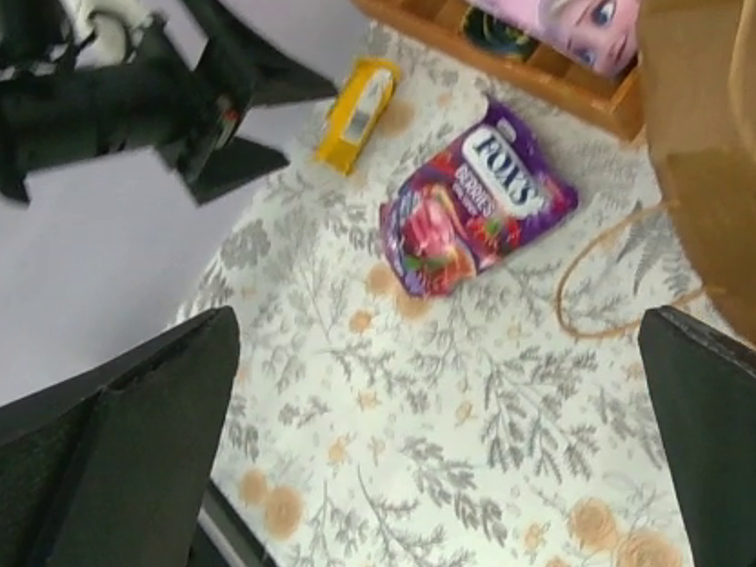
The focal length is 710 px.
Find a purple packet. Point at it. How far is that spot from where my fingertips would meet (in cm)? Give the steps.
Where the fingertips would meet: at (439, 322), depth ≈ 14.9 cm
Purple packet: at (486, 197), depth ≈ 54.0 cm
Ahead = object depth − fingertip depth = 54.0 − 14.9 = 39.1 cm
Right of the fingertips ≈ 3.4 cm
Down from the fingertips ≈ -4.6 cm
Distance = √(ahead² + right² + down²) = √(39.1² + 3.4² + (-4.6)²) = 39.5 cm
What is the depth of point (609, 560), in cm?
43.1
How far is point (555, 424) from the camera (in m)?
0.481
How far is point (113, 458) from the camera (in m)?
0.094
